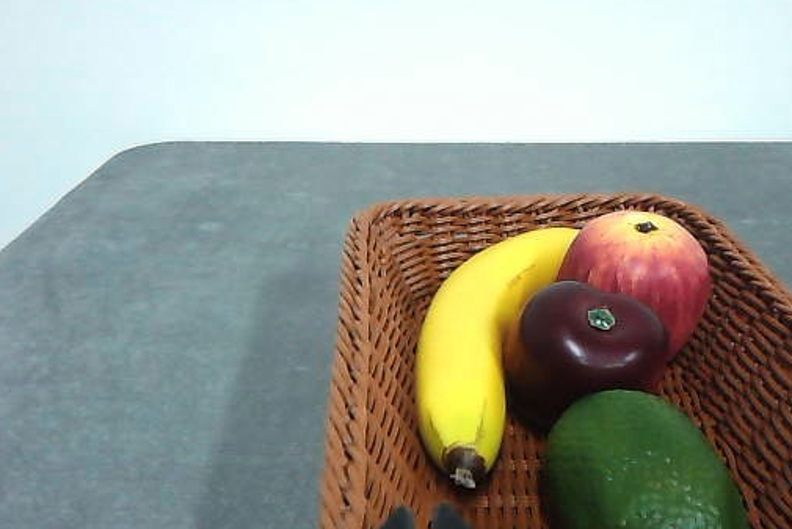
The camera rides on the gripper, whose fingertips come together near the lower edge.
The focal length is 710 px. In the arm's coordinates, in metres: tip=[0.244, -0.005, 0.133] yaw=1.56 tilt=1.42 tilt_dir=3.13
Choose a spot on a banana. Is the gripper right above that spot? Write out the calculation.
Banana: pixel (468, 347)
Where the gripper would land: below the picture
Gap right in the picture ≈ 0.016 m
Gap up in the picture ≈ 0.166 m
Picture right, in the arm's axes = (cos(yaw), sin(yaw)) = (cos(1.56), sin(1.56)) = (0.011, 1.000)
Picture up, in the arm's axes = (-sin(yaw), cos(yaw)) = (-1.000, 0.011)
Move = gap right × picture right + gap up × picture up = 0.016 × (0.011, 1.000) + 0.166 × (-1.000, 0.011) = (-0.166, 0.018) m
New position = tip + move = (0.244, -0.005) + (-0.166, 0.018) = (0.078, 0.013) m
Length of the move = √((-0.166)² + 0.018²) = 0.167 m
Lined up (within 0.02 m)? 0.167 ≥ 0.02, so no
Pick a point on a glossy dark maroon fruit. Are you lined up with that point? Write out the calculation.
Glossy dark maroon fruit: pixel (593, 338)
Where the gripper would land: below the picture
Gap right in the picture ≈ 0.062 m
Gap up in the picture ≈ 0.146 m
Picture right, in the arm's axes = (cos(yaw), sin(yaw)) = (cos(1.56), sin(1.56)) = (0.011, 1.000)
Picture up, in the arm's axes = (-sin(yaw), cos(yaw)) = (-1.000, 0.011)
Move = gap right × picture right + gap up × picture up = 0.062 × (0.011, 1.000) + 0.146 × (-1.000, 0.011) = (-0.145, 0.064) m
New position = tip + move = (0.244, -0.005) + (-0.145, 0.064) = (0.099, 0.059) m
Length of the move = √((-0.145)² + 0.064²) = 0.158 m
Lined up (within 0.02 m)? 0.158 ≥ 0.02, so no
